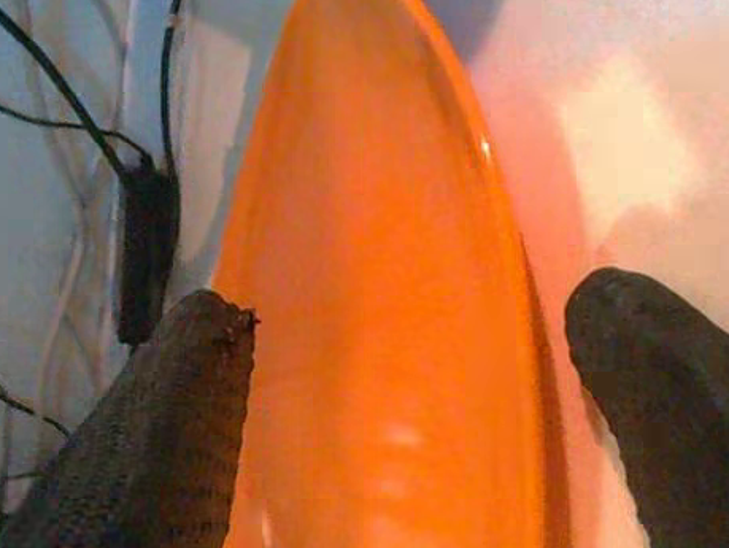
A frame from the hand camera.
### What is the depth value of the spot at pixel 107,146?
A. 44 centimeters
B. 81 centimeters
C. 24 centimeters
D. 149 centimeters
A

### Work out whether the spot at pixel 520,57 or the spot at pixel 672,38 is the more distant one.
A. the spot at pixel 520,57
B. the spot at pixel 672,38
A

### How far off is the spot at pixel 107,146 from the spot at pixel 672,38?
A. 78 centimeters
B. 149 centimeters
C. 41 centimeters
C

